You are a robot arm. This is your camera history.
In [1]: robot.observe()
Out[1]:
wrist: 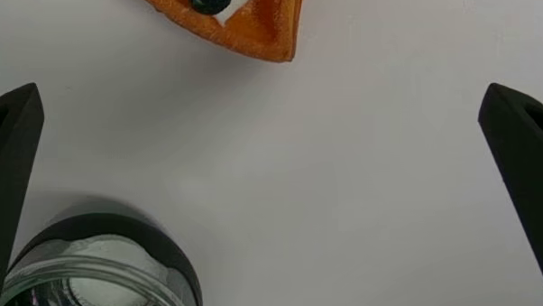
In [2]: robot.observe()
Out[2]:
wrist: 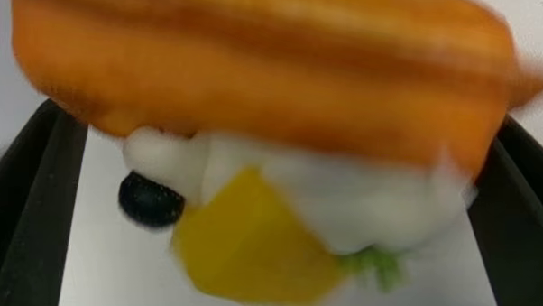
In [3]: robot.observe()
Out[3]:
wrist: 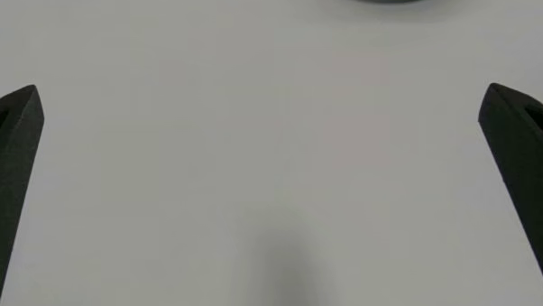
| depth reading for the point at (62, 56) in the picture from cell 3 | 10.6 in |
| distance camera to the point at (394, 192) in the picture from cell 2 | 3.6 in |
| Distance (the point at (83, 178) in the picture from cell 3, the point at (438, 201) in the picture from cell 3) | 5.3 in |
